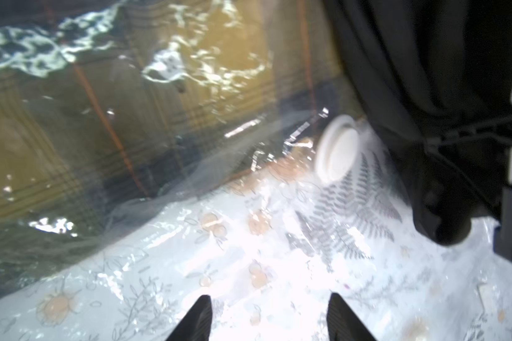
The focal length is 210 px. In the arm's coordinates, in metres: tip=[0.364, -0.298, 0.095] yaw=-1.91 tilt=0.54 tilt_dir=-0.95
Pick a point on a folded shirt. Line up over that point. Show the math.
Folded shirt: at (93, 128)
Where the gripper would land: (235, 251)
Offset right in the picture ≈ -0.078 m
Offset up in the picture ≈ 0.076 m
Picture right, in the arm's axes = (cos(yaw), sin(yaw)) = (cos(-1.91), sin(-1.91)) = (-0.333, -0.943)
Picture up, in the arm's axes = (-sin(yaw), cos(yaw)) = (0.943, -0.333)
Move = offset right · picture right + offset up · picture up = -0.078 · (-0.333, -0.943) + 0.076 · (0.943, -0.333) = (0.098, 0.048) m
Target = tip + move = (0.364, -0.298) + (0.098, 0.048) = (0.462, -0.250) m
Length of the move = √(0.098² + 0.048²) = 0.109 m
Lined up already (within 0.02 m)? 0.109 ≥ 0.02, so no
